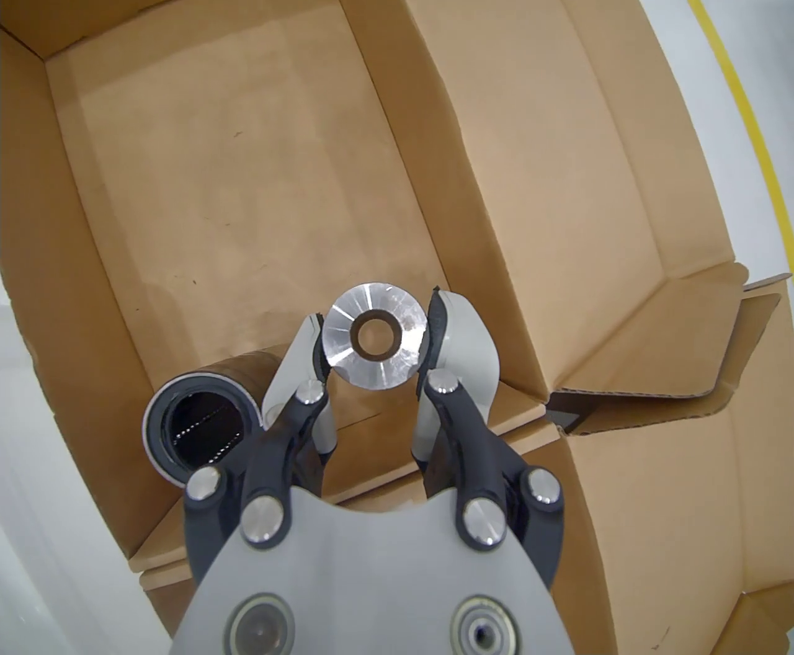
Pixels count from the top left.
1. What's the grasp width for the short silver cylinder at (373, 301)? Answer in a sentence.
A grasp on the short silver cylinder at (373, 301) requires a jaw opening of about 3.7 cm.
